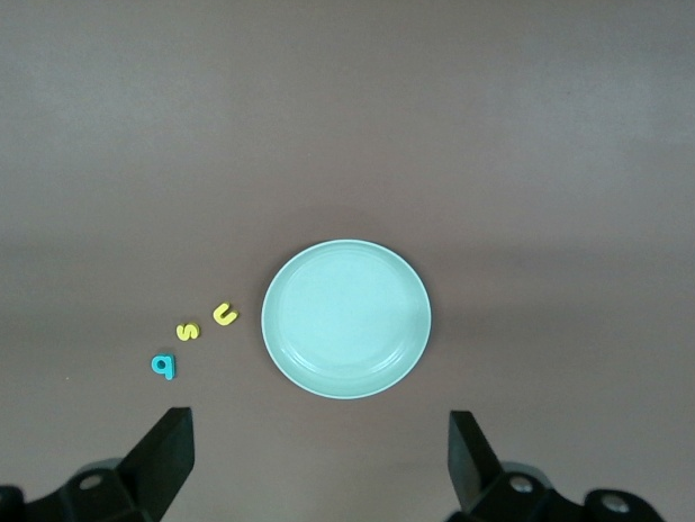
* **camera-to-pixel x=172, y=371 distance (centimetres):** 54
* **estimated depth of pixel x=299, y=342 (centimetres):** 53
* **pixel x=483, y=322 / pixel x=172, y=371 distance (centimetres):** 39
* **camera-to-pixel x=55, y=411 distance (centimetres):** 55
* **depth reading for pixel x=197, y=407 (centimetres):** 55
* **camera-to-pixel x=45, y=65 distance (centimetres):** 46
